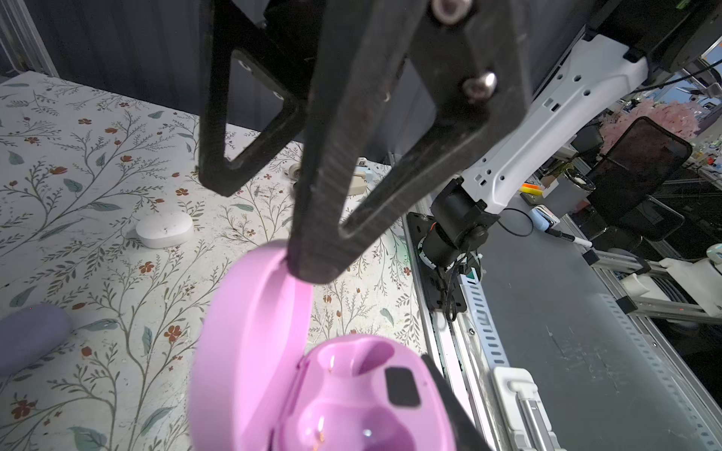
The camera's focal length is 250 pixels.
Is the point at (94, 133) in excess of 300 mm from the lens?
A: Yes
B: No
A
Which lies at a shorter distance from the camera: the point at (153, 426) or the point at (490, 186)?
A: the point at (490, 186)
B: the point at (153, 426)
B
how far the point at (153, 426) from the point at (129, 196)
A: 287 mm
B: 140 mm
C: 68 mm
A
